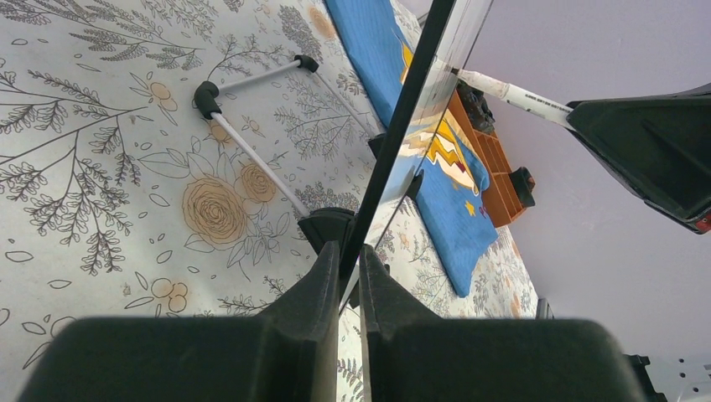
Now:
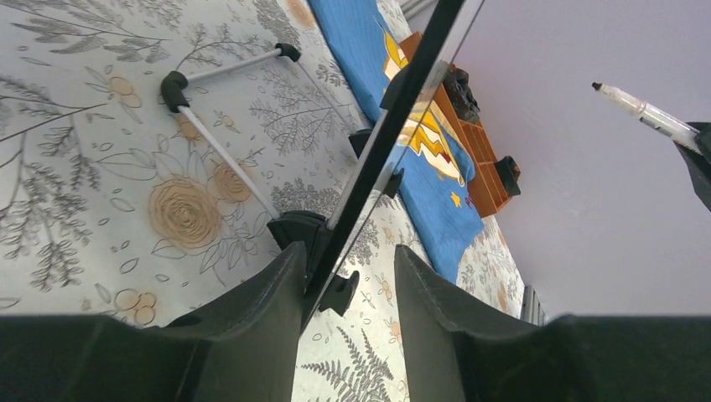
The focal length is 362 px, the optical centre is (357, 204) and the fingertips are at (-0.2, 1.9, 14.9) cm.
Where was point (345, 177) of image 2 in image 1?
[363, 182]
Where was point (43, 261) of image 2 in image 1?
[91, 248]
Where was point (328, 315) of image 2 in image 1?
[345, 314]
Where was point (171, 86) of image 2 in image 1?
[204, 95]
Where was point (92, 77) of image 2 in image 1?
[136, 82]
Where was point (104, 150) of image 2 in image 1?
[144, 149]
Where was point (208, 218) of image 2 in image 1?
[235, 215]
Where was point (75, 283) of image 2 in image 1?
[117, 270]
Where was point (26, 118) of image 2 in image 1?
[79, 118]
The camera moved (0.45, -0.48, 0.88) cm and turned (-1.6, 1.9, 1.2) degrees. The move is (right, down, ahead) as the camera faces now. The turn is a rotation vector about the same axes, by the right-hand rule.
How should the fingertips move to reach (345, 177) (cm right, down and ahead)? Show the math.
Match in image 1: (363, 182)
Lens distortion: small
Corrected for the turn = (363, 182) rotated by (1.6, -1.9, -1.2) degrees = (350, 172)
Shift in x = 350 - 345 = 5 px, too small to triangulate
Depth by eye ≈ 33.4 cm
Right of the camera = (x - centre x) · depth / focal length = (345 - 357) · 33.4 / 362 = -1.1 cm
Down from the camera = (y - centre y) · depth / focal length = (177 - 204) · 33.4 / 362 = -2.5 cm
Offset = (right, down, depth) - fingertips = (-1.1, -2.5, 33.4) - (-0.2, 1.9, 14.9) = (-0.9, -4.4, 18.5) cm
Between the fingers? no
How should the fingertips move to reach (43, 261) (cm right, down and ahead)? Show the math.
Match in image 1: (91, 248)
Lens distortion: small
Corrected for the turn = (91, 248) rotated by (1.6, -1.9, -1.2) degrees = (74, 245)
Shift in x = 74 - 43 = 31 px
Pixels from centre = 74 - 357 = -283 px
Depth = (focal length · move right - pixels from centre · move ahead) / shift = (362 · 0.45 - (-283) · 0.88) / 31 = (162.9 - (-249.04)) / 31 = 411.94 / 31 = 13.3 cm
Right of the camera ≈ -11.7 cm
Down from the camera ≈ 2.1 cm
Offset = (right, down, depth) - fingertips = (-11.7, 2.1, 13.3) - (-0.2, 1.9, 14.9) = (-11.5, 0.2, -1.6) cm
Between the fingers? no
